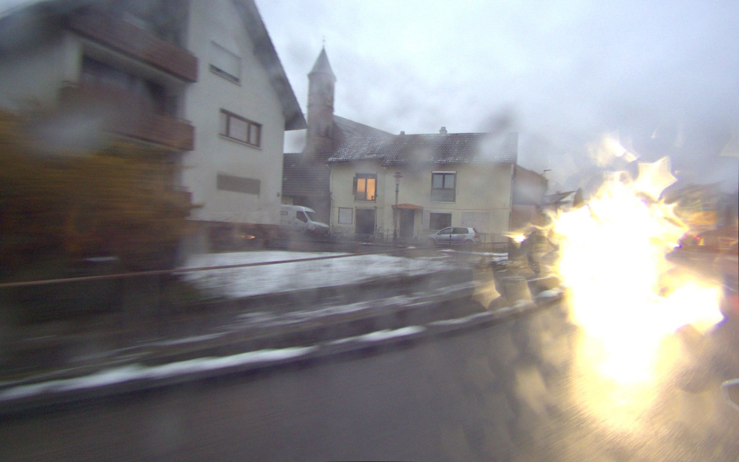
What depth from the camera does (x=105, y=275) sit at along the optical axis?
5.12 m

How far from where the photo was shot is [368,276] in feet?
26.1

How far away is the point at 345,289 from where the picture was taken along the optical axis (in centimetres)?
735

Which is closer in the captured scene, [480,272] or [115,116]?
[115,116]

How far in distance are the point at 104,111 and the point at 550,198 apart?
34.2 metres

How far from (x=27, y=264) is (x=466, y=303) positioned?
22.1ft

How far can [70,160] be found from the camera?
185 inches

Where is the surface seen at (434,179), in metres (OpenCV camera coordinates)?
(4.67, -3.92, 28.52)

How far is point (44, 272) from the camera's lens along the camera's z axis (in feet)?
15.9

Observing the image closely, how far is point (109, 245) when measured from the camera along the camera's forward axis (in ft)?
16.7

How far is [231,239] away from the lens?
50.3 ft

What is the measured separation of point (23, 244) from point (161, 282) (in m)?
1.77

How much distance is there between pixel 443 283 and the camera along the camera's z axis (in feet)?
26.1

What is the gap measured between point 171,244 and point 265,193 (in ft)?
51.1

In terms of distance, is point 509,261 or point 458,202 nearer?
point 509,261

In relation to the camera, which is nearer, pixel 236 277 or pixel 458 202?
pixel 236 277

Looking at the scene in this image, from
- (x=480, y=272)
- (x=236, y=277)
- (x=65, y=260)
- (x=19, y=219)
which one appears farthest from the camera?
(x=480, y=272)

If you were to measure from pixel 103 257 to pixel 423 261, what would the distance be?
6.98 meters

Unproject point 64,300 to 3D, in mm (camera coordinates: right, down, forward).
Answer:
(-4093, 847, 5046)

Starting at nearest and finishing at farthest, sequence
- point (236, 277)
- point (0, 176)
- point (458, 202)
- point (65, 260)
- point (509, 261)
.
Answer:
point (0, 176) → point (65, 260) → point (236, 277) → point (509, 261) → point (458, 202)

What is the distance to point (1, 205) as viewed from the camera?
14.8 ft

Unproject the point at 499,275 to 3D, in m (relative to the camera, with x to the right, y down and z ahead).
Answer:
(2.91, 0.93, 8.70)

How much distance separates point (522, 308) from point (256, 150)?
16.4 m
